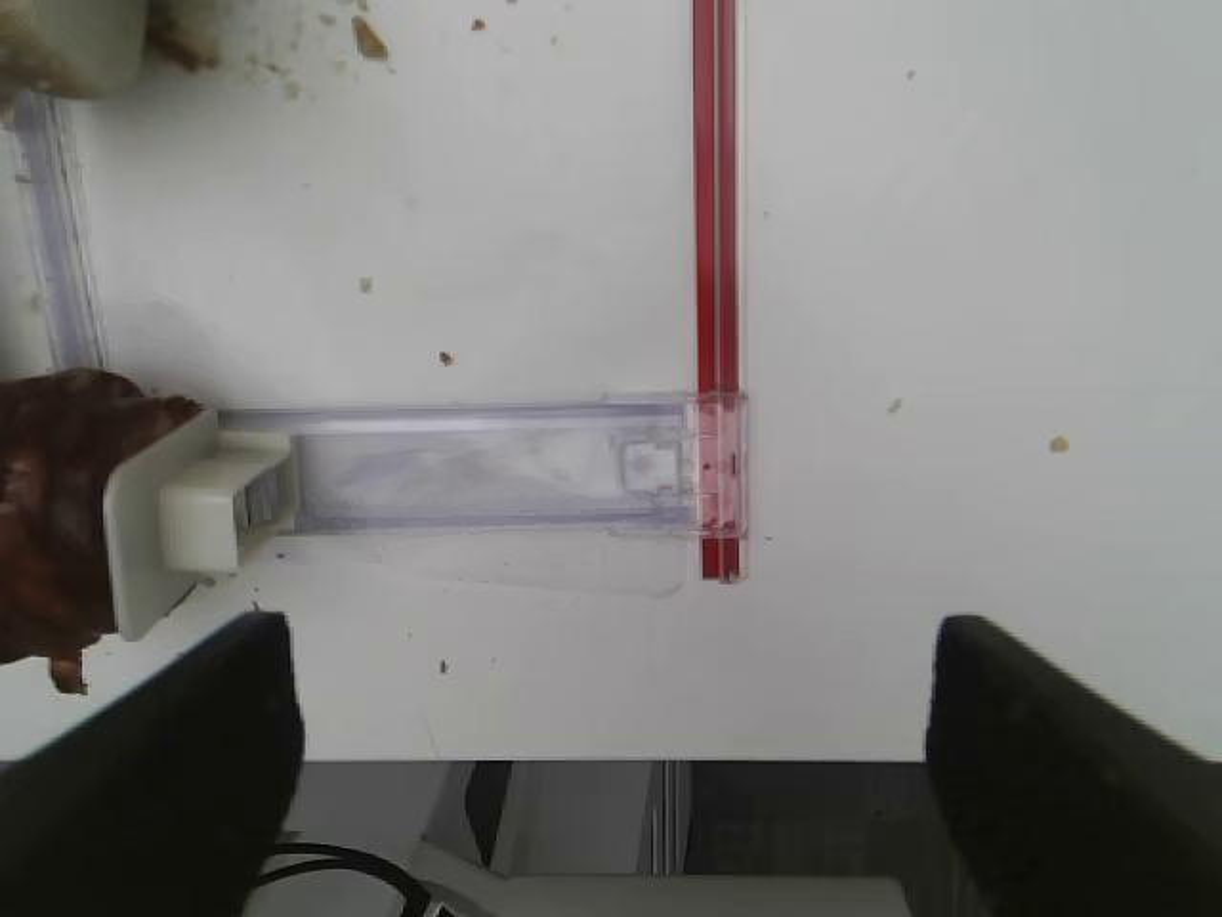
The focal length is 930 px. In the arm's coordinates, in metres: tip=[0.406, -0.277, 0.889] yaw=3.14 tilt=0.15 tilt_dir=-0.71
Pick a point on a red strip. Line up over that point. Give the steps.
Red strip: pixel (711, 329)
Going straight down, the gripper lands at: (668, 423)
Offset right in the picture ≈ 0.011 m
Offset up in the picture ≈ 0.024 m
Picture right, in the arm's axes = (cos(yaw), sin(yaw)) = (cos(3.14), sin(3.14)) = (-1.000, 0.002)
Picture up, in the arm's axes = (-sin(yaw), cos(yaw)) = (-0.002, -1.000)
Move = offset right × picture right + offset up × picture up = 0.011 × (-1.000, 0.002) + 0.024 × (-0.002, -1.000) = (-0.011, -0.024) m
Target = tip + move = (0.406, -0.277) + (-0.011, -0.024) = (0.395, -0.301) m
Distance to move = √((-0.011)² + (-0.024)²) = 0.026 m
Already lined up (within 0.02 m)? 0.026 ≥ 0.02, so no
